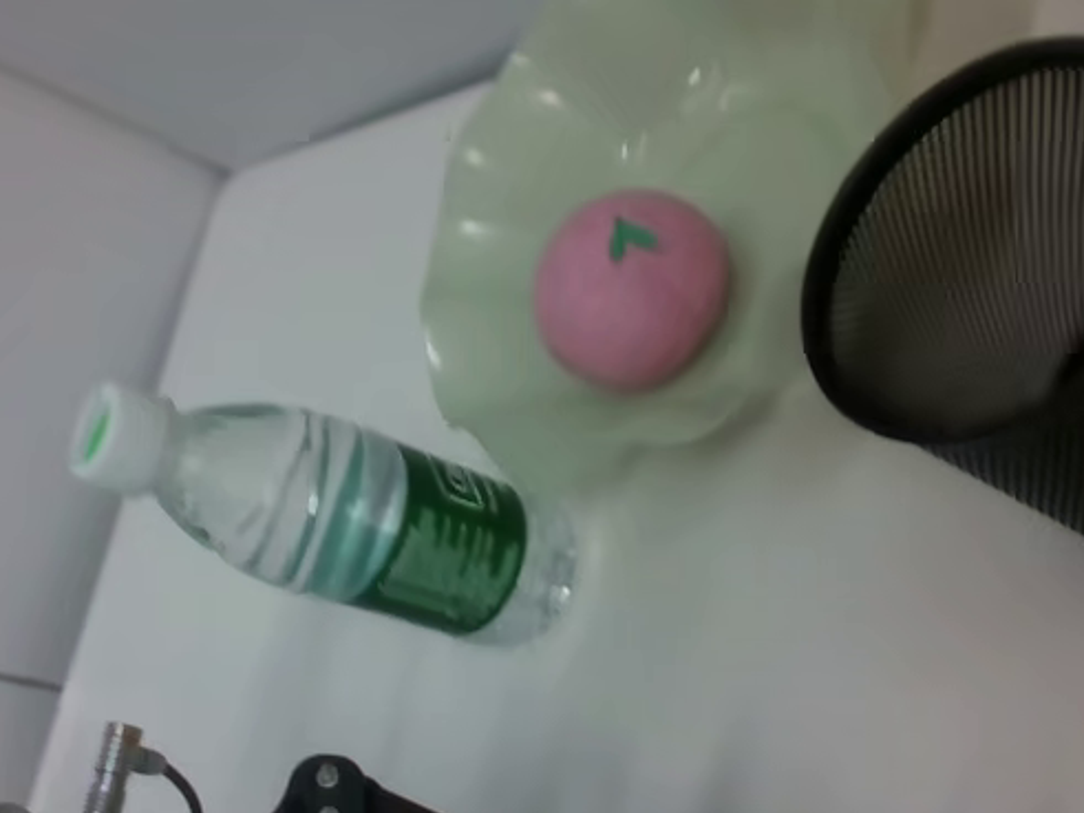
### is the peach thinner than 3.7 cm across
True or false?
false

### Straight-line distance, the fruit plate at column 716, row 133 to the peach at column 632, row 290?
about 9.6 cm

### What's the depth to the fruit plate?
about 48.5 cm

